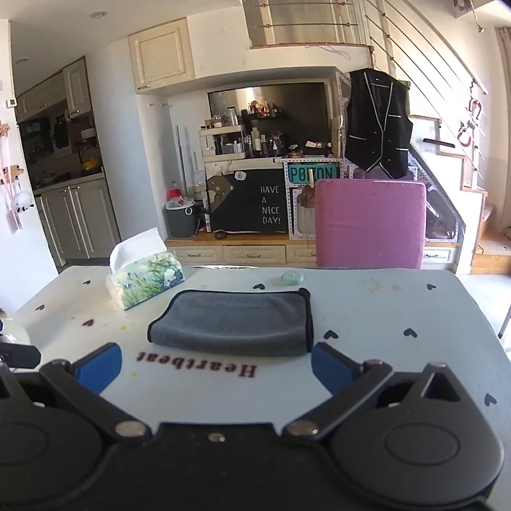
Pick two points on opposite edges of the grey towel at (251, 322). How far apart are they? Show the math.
True size ≈ 30.0 cm
Edges: (150, 324), (312, 321)
Apparent size = √((312 − 150)² + (324 − 321)²) = 162 px
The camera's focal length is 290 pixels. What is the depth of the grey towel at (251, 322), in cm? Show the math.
Distance = focal length × true size ÷ apparent size = 290 × 30.0 ÷ 162 = 53.7 cm
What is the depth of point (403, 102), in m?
1.34
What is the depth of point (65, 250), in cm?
280.8
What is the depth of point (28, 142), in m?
2.72
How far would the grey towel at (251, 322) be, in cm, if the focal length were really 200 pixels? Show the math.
Distance = focal length × true size ÷ apparent size = 200 × 30.0 ÷ 162 = 37.0 cm
